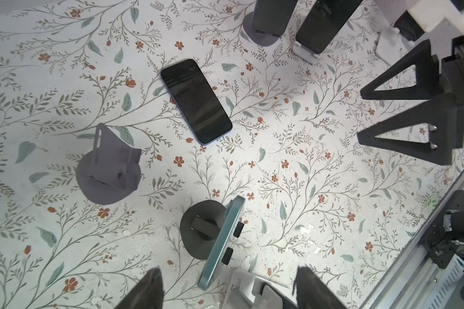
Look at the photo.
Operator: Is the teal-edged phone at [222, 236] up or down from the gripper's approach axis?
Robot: Down.
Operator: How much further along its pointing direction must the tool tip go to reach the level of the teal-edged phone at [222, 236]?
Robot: 49 mm.
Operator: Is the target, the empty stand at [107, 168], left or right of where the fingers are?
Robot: Left.
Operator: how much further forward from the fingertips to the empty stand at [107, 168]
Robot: 142 mm.
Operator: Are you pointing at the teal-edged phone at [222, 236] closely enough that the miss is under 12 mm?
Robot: No.
